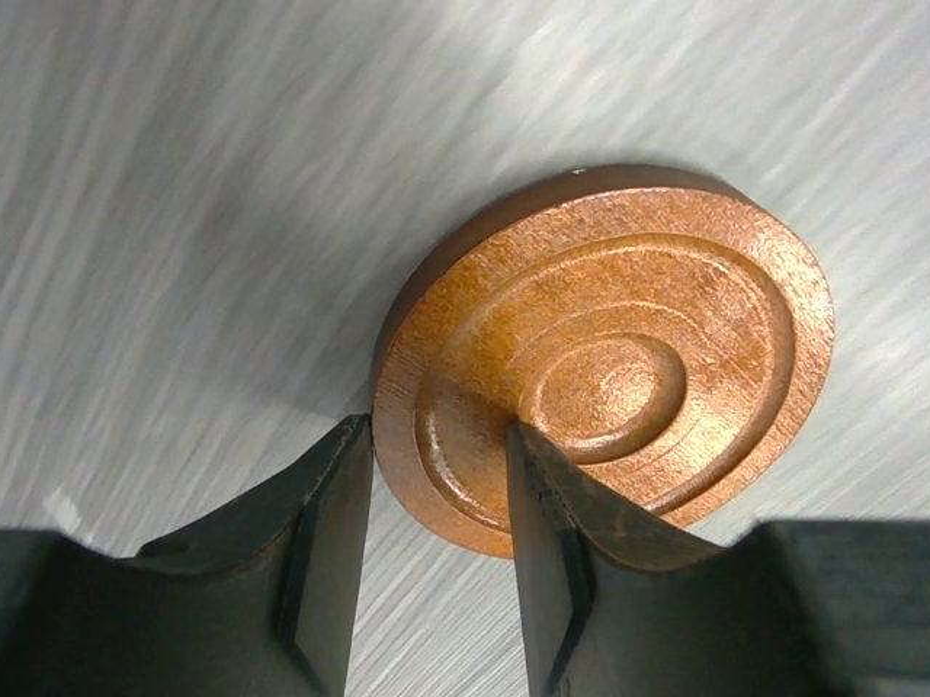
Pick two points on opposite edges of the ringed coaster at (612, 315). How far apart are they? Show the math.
Real span: about 10.5 cm
Edges: (373, 395), (832, 311)
Span in pixels = sqrt((832 - 373)^2 + (395 - 311)^2) = 467 px
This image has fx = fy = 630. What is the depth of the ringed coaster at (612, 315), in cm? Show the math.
Distance from the camera = focal length * real span / span in pixels = 630 * 10.5 / 467 = 14.2 cm
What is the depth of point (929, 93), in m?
0.13
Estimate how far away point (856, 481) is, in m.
0.19
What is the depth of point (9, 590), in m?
0.03
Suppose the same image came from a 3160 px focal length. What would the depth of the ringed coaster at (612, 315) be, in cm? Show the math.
Distance from the camera = focal length * real span / span in pixels = 3160 * 10.5 / 467 = 71.0 cm
